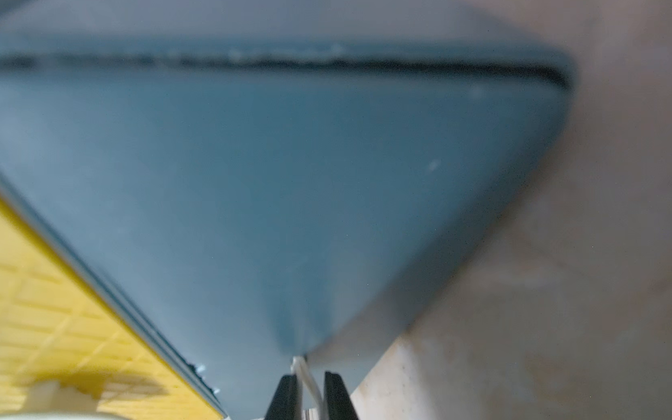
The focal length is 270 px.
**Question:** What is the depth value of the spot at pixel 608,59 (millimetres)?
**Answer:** It's about 44 mm away.

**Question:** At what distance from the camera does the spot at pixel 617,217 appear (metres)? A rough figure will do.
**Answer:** Close to 0.04 m.

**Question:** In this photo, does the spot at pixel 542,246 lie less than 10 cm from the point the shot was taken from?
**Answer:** Yep

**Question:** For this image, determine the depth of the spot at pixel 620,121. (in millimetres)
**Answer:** Around 44 mm.

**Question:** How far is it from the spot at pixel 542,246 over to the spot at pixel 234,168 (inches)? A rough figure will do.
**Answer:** I'd say 2 in.

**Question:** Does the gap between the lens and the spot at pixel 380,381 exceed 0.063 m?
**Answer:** Yep

